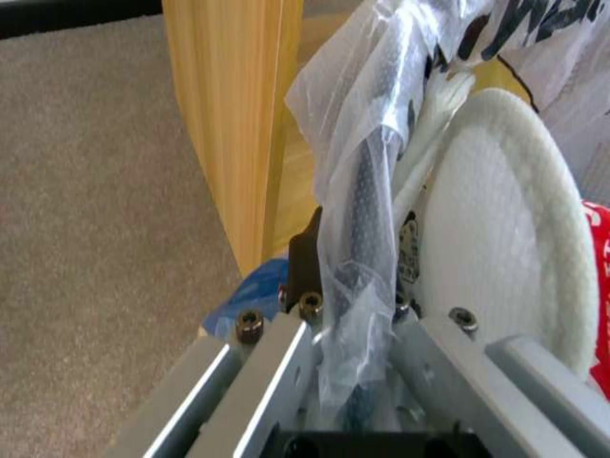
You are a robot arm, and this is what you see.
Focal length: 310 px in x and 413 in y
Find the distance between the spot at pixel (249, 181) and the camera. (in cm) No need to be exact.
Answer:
Around 35 centimeters
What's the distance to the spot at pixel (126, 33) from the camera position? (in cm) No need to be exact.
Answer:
Around 72 centimeters
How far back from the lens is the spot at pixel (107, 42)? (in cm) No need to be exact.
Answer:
Around 70 centimeters
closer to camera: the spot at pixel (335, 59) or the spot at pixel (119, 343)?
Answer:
The spot at pixel (335, 59)
